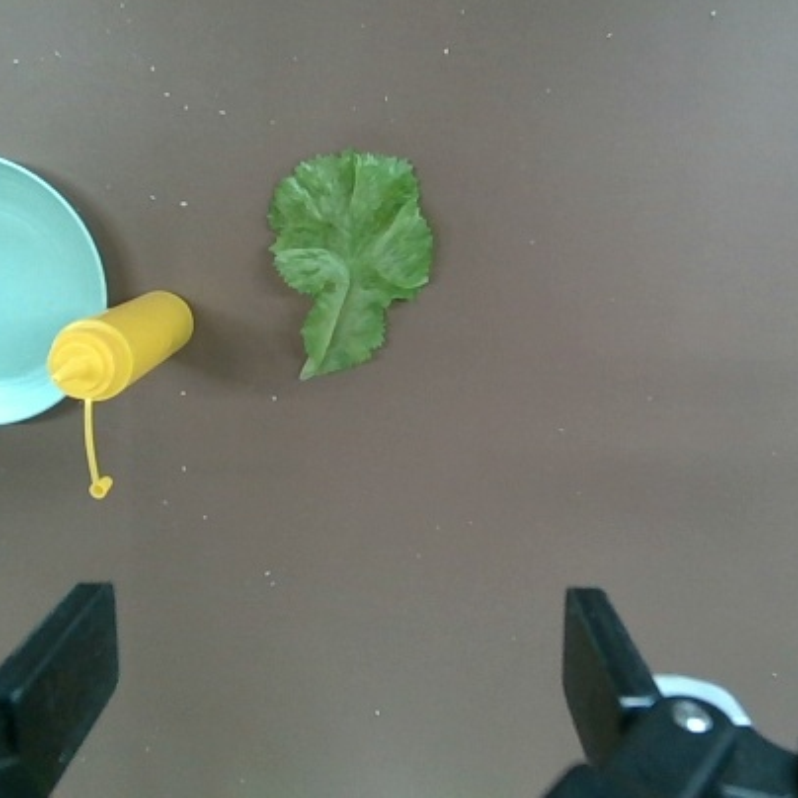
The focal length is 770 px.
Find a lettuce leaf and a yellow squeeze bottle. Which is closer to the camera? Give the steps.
Lettuce leaf: at (350, 245), depth: about 54.7 cm
Yellow squeeze bottle: at (105, 352), depth: about 42.0 cm
Comparison: 42.0 < 54.7
Answer: yellow squeeze bottle
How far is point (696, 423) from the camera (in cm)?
57.8
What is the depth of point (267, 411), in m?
0.581
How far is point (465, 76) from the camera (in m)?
0.533
